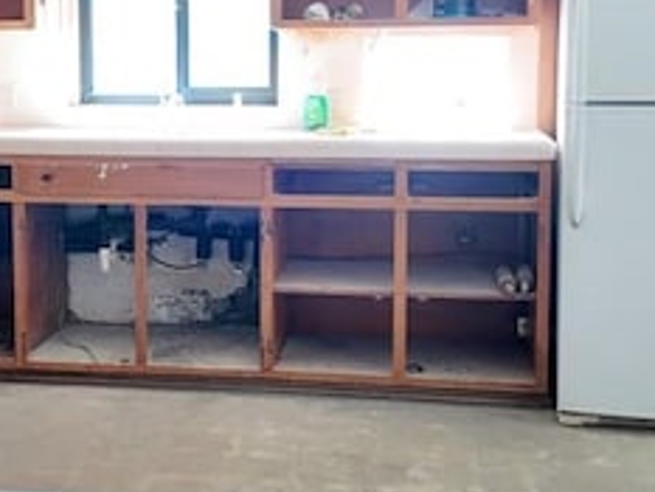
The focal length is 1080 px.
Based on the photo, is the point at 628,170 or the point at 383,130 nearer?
the point at 628,170

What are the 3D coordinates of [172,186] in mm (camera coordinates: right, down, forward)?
(-551, -210, 3801)

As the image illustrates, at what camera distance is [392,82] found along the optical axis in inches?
168

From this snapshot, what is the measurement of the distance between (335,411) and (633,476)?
0.97 meters

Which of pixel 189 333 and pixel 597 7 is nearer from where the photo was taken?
pixel 597 7

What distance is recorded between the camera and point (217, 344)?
167 inches

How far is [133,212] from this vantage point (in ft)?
13.9

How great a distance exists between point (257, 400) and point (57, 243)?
1157 millimetres

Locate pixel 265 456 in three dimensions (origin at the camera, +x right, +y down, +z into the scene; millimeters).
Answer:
(-191, 625, 3283)

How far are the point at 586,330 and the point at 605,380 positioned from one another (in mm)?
173

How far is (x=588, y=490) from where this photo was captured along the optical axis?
3.13m

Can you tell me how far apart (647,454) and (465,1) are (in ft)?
5.53

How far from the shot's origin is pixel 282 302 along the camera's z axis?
425 centimetres

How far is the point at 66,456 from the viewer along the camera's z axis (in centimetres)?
322

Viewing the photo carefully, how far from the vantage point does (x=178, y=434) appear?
3.45 meters

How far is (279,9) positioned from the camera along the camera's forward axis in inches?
159

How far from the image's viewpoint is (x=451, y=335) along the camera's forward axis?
4.37 m

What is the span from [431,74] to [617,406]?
1.44 meters

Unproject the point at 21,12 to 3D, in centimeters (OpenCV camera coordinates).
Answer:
(-124, -94, 423)

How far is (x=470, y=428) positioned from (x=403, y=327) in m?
0.43
